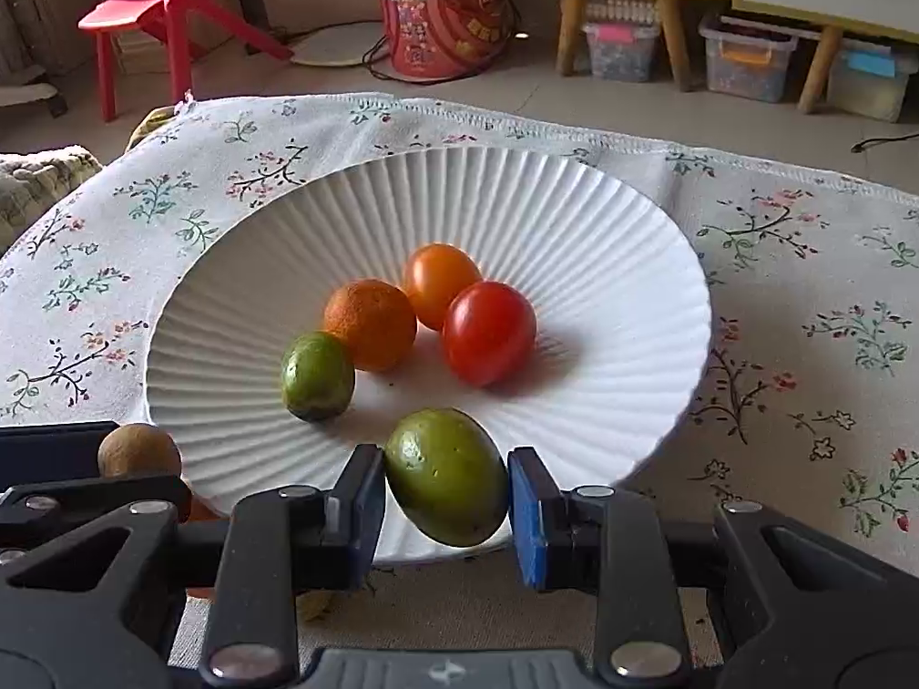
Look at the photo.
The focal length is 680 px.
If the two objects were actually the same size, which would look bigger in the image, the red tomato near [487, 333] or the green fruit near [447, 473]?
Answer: the green fruit
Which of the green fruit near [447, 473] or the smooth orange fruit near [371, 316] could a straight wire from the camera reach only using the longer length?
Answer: the smooth orange fruit
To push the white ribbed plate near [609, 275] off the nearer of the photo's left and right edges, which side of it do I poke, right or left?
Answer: left
